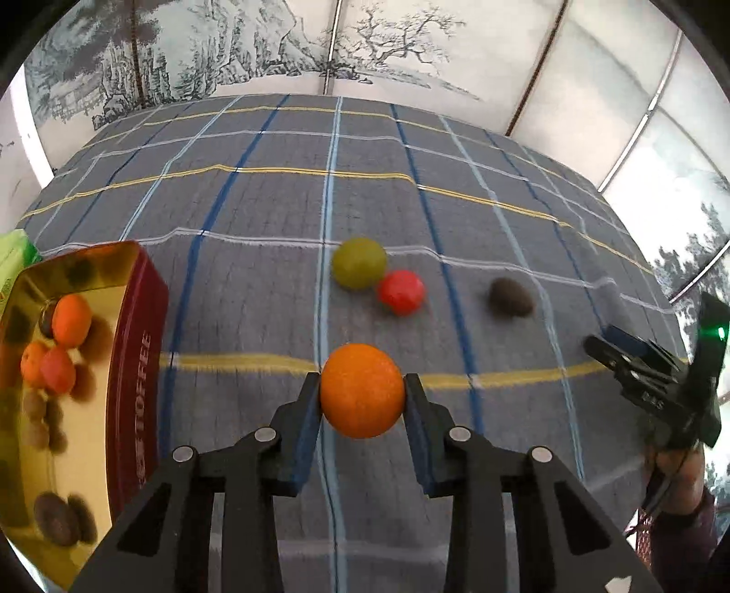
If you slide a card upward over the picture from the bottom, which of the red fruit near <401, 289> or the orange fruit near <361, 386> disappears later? the red fruit
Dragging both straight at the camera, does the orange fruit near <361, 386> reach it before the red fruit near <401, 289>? yes
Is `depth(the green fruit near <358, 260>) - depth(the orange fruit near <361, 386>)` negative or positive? positive
